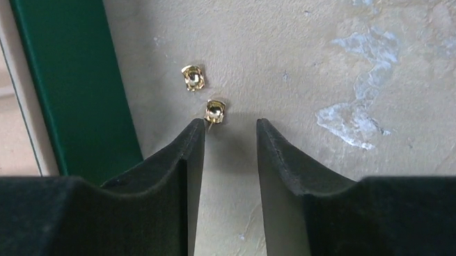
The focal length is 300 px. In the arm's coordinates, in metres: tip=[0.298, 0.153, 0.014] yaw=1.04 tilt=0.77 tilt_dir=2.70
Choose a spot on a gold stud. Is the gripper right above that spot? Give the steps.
Gold stud: at (214, 110)
Where the gripper would land: (231, 122)
Error right in the picture ≈ -0.009 m
Error up in the picture ≈ 0.007 m
Picture right, in the arm's axes = (cos(yaw), sin(yaw)) = (cos(1.04), sin(1.04)) = (0.506, 0.862)
Picture up, in the arm's axes = (-sin(yaw), cos(yaw)) = (-0.862, 0.506)
Move = error right × picture right + error up × picture up = -0.009 × (0.506, 0.862) + 0.007 × (-0.862, 0.506) = (-0.011, -0.004) m
Goal = tip + move = (0.298, 0.153) + (-0.011, -0.004) = (0.287, 0.149) m
Distance to move = √((-0.011)² + (-0.004)²) = 0.012 m
Lined up (within 0.02 m)? 0.012 < 0.02, so yes
